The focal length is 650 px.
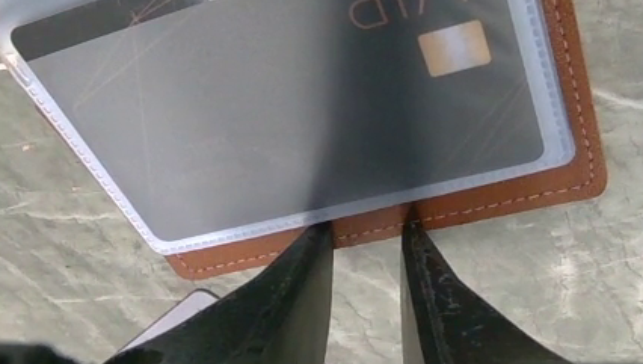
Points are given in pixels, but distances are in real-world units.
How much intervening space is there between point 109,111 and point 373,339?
0.092m

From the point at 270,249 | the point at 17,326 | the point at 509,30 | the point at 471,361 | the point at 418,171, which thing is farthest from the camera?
the point at 17,326

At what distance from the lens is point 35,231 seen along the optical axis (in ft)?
0.558

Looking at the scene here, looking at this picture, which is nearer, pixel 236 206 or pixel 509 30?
pixel 509 30

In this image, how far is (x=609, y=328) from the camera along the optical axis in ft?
0.529

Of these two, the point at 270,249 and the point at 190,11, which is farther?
the point at 270,249

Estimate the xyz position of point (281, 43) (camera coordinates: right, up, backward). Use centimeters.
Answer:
(-0.7, 2.4, -11.2)

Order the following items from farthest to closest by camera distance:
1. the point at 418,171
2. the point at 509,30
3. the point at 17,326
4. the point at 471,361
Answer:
the point at 17,326
the point at 418,171
the point at 509,30
the point at 471,361

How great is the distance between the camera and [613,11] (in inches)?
4.37

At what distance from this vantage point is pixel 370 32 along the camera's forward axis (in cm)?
10.8

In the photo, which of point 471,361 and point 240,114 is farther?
point 240,114

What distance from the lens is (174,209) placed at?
0.463 feet

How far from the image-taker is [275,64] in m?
0.115

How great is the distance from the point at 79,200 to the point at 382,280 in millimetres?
75

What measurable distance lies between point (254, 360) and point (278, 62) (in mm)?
56

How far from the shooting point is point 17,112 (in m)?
0.147

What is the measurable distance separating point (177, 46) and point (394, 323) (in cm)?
9.4

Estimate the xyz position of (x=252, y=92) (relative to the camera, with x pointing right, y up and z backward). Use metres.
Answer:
(-0.012, 0.016, -0.119)

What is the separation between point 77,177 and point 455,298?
0.098 meters

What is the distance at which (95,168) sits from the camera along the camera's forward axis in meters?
0.138

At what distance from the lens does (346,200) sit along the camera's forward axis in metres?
0.132

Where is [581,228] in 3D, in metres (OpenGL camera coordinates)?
(0.059, -0.011, -0.143)
